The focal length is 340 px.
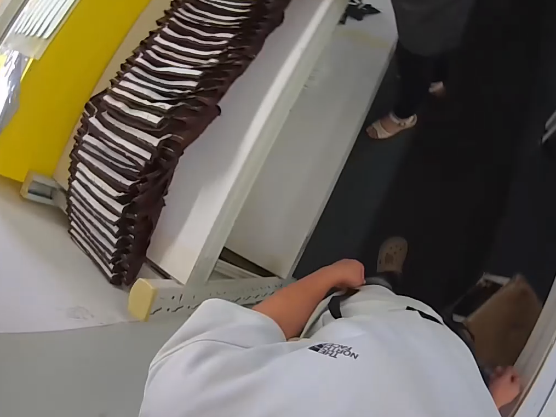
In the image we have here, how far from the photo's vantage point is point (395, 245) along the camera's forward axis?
1.28 metres

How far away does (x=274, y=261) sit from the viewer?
49.72 inches

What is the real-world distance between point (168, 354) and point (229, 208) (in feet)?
1.44

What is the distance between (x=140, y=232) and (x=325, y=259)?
2.758 ft

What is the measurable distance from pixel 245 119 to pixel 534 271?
163.1 cm

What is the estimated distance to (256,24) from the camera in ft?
2.06

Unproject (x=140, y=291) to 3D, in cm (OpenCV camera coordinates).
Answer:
(-24.7, 15.2, 56.1)

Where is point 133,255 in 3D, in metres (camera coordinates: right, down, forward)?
(-0.302, 0.101, 0.660)

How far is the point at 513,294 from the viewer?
77.0cm

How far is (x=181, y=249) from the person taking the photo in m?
0.67

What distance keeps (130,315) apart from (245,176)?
35.9 cm

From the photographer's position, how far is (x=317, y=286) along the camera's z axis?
583 millimetres

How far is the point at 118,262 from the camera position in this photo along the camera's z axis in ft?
2.21

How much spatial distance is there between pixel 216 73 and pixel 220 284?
481 millimetres

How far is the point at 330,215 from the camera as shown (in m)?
1.33

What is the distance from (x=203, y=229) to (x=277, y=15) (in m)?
0.48

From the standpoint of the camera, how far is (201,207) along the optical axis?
2.200 feet

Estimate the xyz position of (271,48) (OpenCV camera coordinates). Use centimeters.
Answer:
(-1.5, -34.6, 67.4)
